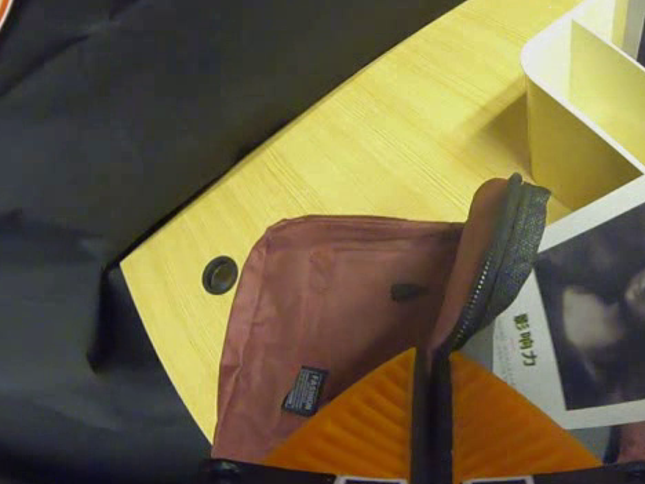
Distance between the schoolbag at x=352, y=297 and the bookshelf at x=641, y=91 please
a: 24.6 inches
b: 12.1 inches
c: 17.3 inches
Answer:
b
distance camera the schoolbag at x=352, y=297
a: 6.8 inches
b: 9.7 inches
c: 4.8 inches
d: 13.9 inches
Answer:
d
What depth does the camera see the spot at x=456, y=401 at?
a: 2.9 inches
b: 6.8 inches
c: 10.5 inches
d: 4.4 inches
Answer:
d
Can you tell how far the bookshelf at x=641, y=91 is from the camera?
a: 10.5 inches
b: 18.9 inches
c: 61.1 inches
d: 34.0 inches
Answer:
a
how much behind the spot at x=419, y=295 is the spot at x=178, y=287
a: 7.0 inches
b: 1.4 inches
c: 2.4 inches
d: 4.1 inches
Answer:
a
The spot at x=178, y=65 is how far from the camera?
a: 14.3 inches
b: 26.5 inches
Answer:
a
Does the spot at x=248, y=262 lie farther from the camera than the spot at x=127, y=411?
a: No
b: Yes
Answer:
a
